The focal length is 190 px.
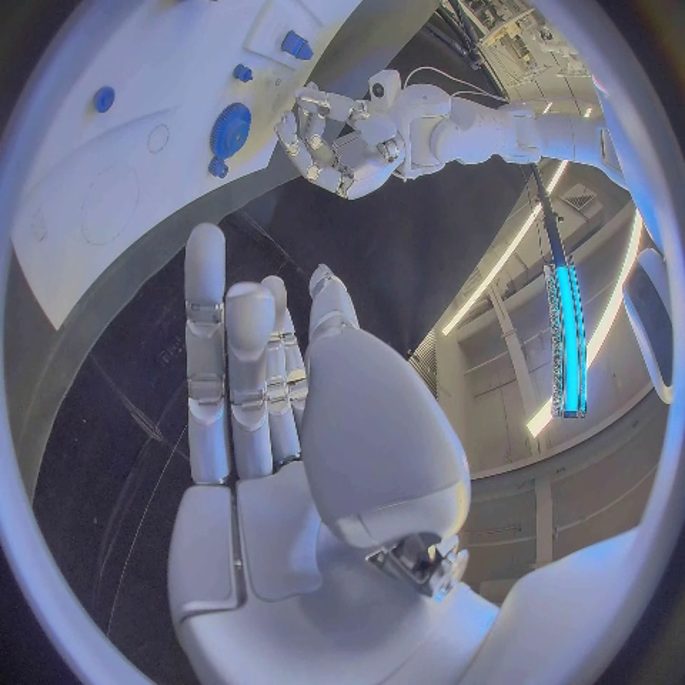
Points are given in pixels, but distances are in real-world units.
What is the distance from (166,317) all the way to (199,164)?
641mm

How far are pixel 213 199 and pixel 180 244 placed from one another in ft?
0.249

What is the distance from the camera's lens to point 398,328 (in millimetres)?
1219

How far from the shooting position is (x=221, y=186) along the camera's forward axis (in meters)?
0.233

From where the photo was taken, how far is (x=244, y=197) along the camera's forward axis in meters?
0.324

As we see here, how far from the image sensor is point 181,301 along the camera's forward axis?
2.047 ft

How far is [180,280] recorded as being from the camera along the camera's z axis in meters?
0.626

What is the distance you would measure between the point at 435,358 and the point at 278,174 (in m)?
1.911

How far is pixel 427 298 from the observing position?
1.095 m

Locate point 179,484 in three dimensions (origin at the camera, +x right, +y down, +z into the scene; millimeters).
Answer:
(-566, 413, 488)

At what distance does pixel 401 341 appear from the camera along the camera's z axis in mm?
1241

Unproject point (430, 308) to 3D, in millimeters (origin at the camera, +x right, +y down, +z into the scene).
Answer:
(599, -166, 1133)

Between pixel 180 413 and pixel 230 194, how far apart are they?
0.617m

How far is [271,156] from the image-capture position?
30.4cm

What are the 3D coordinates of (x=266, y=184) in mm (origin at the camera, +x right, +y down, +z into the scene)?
(-160, -289, 372)

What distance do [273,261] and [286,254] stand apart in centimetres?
9.0

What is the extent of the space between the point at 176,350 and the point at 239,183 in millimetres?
579

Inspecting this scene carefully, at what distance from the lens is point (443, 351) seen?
2.043 m
